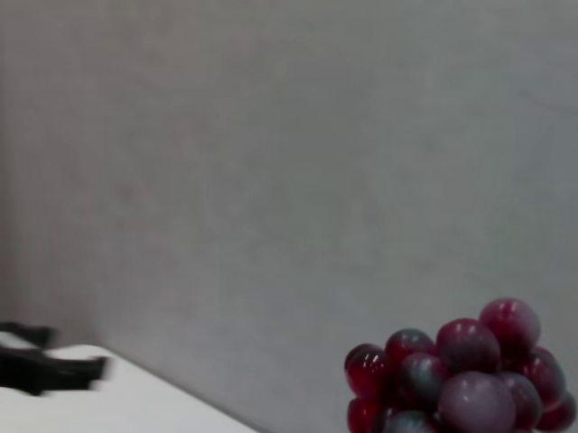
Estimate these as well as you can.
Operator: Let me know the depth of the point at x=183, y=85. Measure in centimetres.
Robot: It's 71.1 centimetres away.
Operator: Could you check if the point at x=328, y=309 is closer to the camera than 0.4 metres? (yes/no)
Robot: No
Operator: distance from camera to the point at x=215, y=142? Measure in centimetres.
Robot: Roughly 69.2 centimetres.
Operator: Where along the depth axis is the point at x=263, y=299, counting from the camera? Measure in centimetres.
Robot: The point at x=263, y=299 sits about 67.4 centimetres away.
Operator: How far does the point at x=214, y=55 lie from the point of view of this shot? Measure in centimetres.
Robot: Somewhere near 67.9 centimetres.
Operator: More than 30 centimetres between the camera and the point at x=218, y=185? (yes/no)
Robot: Yes
